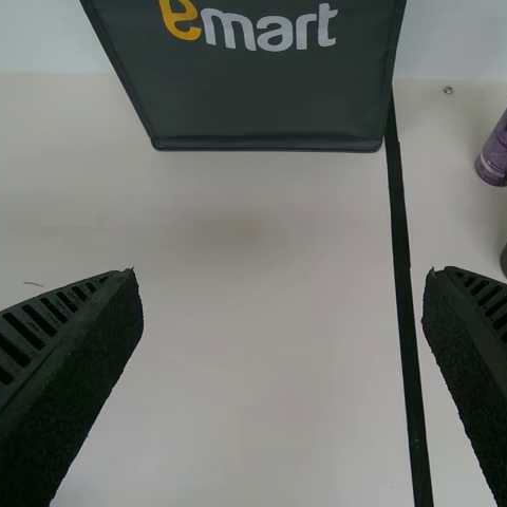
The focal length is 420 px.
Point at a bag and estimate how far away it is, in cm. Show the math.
Position in the image: (260, 100)
Edge pixels: (118, 76), (391, 76)
Size in pixels = 391 - 118 = 273 px
Real size ≈ 27.8 cm
Depth = focal length · real size / size in pixels = 420 · 27.8 / 273 = 42.8 cm
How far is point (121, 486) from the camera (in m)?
0.372
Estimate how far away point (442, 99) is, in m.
0.573
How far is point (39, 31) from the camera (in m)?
0.524
